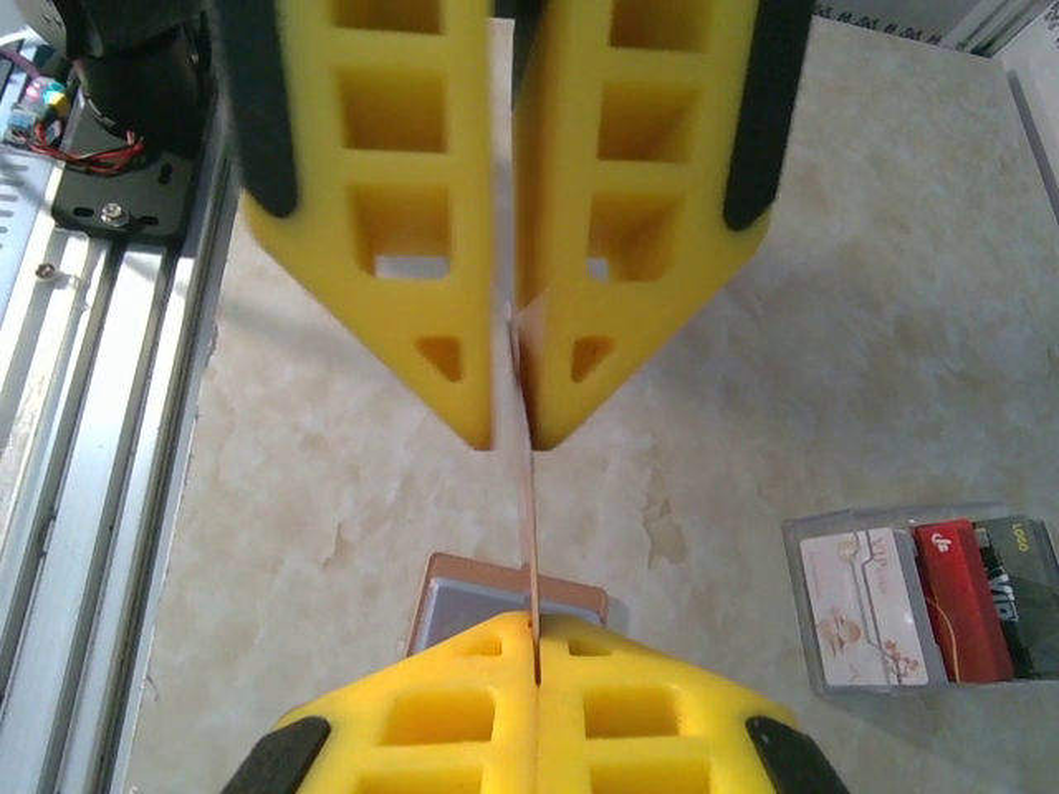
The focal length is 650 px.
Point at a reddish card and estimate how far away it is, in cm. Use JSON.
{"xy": [962, 607], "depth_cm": 36.5}
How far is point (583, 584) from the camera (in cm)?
37.3
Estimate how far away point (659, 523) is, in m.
0.403
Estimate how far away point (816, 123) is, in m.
0.574
